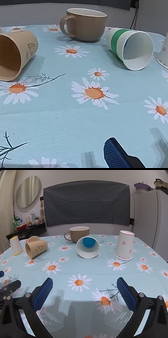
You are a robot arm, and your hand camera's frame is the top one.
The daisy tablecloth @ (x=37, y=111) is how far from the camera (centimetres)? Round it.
18 centimetres

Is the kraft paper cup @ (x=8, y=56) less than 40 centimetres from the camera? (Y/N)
Y

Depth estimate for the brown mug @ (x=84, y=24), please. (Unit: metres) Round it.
0.35 metres

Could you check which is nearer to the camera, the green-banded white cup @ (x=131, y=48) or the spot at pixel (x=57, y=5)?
the green-banded white cup @ (x=131, y=48)

